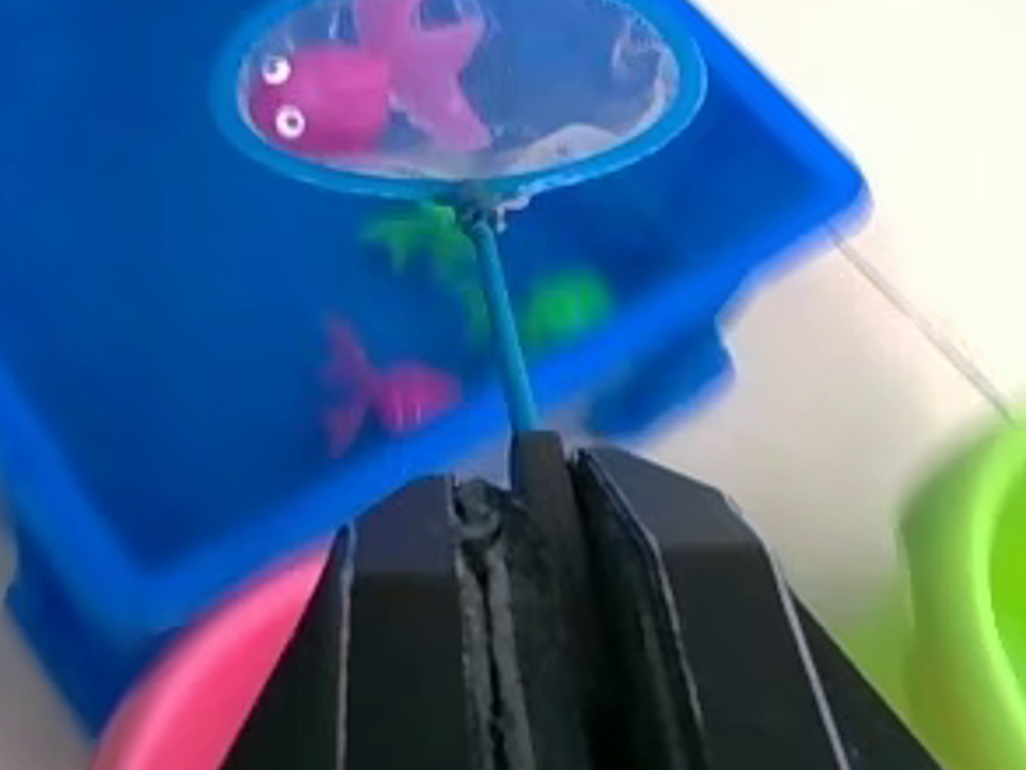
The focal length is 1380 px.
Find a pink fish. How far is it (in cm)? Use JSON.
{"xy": [327, 96], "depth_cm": 21.4}
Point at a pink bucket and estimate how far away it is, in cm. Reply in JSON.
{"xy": [162, 750], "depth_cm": 21.5}
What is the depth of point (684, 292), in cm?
28.3
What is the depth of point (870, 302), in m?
0.380
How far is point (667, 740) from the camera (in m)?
0.064
